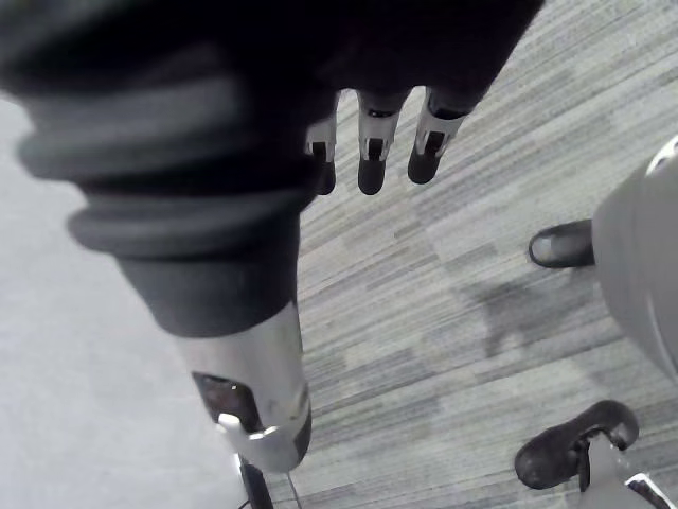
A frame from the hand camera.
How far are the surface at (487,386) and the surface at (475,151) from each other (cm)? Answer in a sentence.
Taking depth into account, the surface at (487,386) and the surface at (475,151) are 42.5cm apart.

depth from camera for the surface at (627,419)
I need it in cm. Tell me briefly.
The surface at (627,419) sits 45.6cm from the camera.

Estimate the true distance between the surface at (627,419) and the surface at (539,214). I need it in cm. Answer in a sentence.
In the real scene, the surface at (627,419) and the surface at (539,214) are separated by 33.2cm, point to point.

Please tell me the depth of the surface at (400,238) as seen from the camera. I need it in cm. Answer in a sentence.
The camera sees the surface at (400,238) at a depth of 64.3cm.

